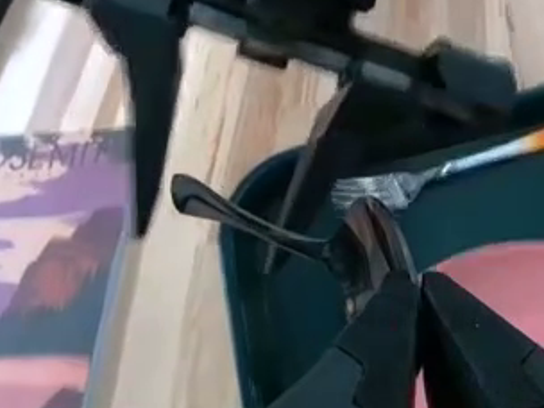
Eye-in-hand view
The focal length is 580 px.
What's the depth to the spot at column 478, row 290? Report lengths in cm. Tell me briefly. Approximately 35.0 cm.
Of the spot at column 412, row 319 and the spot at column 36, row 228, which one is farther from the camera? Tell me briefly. The more distant is the spot at column 36, row 228.
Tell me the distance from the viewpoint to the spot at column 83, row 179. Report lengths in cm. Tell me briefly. Roughly 45.9 cm.
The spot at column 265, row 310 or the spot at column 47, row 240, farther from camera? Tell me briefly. Probably the spot at column 47, row 240.
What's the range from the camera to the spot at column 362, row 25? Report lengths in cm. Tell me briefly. Looks like 49.4 cm.
